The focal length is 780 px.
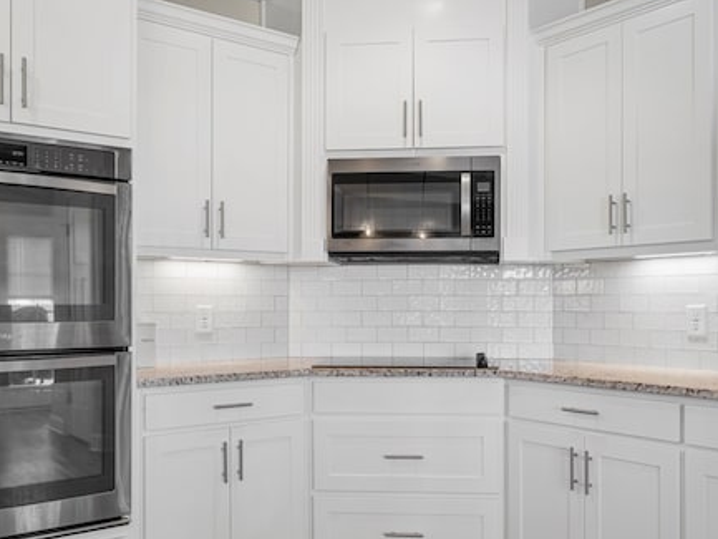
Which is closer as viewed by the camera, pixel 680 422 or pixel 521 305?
pixel 680 422

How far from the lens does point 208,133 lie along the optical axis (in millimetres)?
3323

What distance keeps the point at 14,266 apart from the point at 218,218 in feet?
3.43

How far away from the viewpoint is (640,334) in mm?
3349

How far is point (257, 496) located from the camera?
3100 millimetres

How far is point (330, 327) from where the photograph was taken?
384 cm

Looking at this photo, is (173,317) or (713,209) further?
(173,317)

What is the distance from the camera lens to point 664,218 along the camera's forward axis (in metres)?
2.93

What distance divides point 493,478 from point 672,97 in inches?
64.5

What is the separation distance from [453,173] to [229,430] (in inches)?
56.0

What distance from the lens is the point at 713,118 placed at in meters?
2.78

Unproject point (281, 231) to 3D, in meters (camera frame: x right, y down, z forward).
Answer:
(-0.35, -0.17, 3.53)

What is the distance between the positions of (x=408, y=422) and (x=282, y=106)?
1499mm

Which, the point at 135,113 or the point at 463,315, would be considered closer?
the point at 135,113

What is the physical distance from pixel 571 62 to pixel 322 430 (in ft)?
6.11

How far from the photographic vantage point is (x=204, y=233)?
331 centimetres

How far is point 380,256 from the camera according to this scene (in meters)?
3.46

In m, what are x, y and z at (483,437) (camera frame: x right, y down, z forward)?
(0.51, 0.68, 3.15)

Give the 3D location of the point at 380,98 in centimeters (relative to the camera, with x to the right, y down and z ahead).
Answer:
(10, -75, 345)

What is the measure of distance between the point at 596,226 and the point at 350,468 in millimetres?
1416

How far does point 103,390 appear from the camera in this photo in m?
2.61
